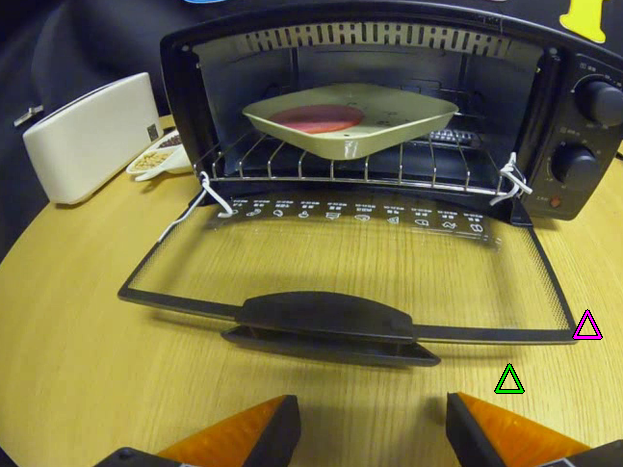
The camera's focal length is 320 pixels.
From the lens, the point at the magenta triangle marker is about 15 centimeters away.
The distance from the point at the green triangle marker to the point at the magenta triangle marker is 8 centimeters.
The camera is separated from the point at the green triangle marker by 13 centimeters.
